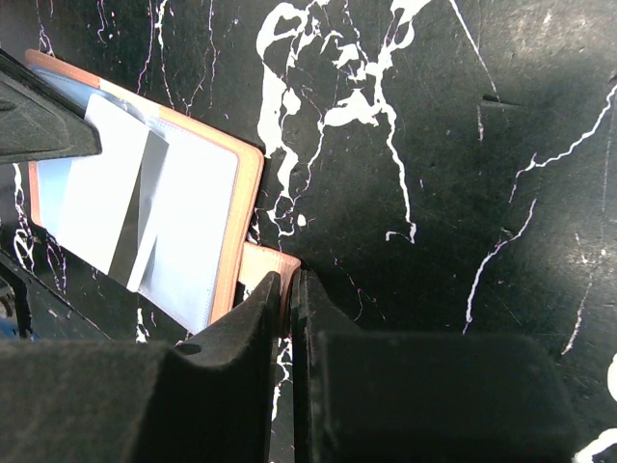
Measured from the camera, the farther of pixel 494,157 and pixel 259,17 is pixel 259,17.
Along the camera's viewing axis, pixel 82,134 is 17.4 cm out.
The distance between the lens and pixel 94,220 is 19.6 cm.
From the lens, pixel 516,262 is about 11.2 cm away.
